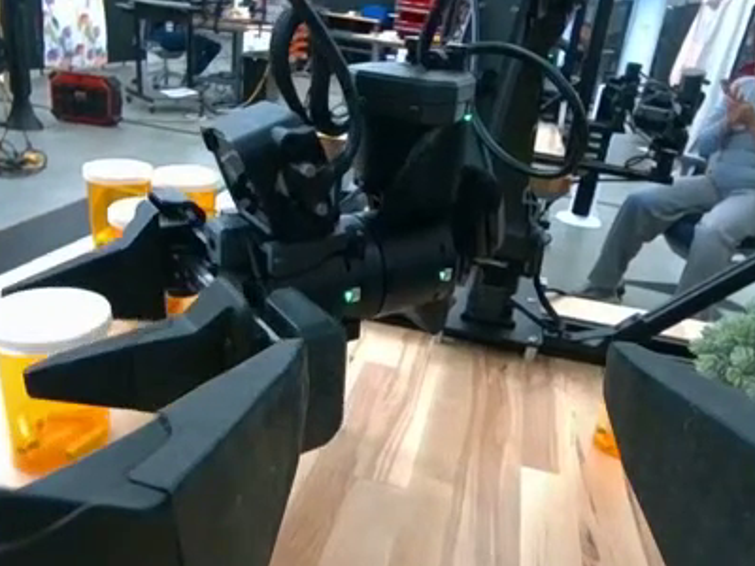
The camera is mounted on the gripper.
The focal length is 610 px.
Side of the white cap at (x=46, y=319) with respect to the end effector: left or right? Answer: From what I can see, left.
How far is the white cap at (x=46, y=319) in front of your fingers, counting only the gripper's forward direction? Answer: Something like 0.122 metres.
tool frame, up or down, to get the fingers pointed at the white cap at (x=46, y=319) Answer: It's down.
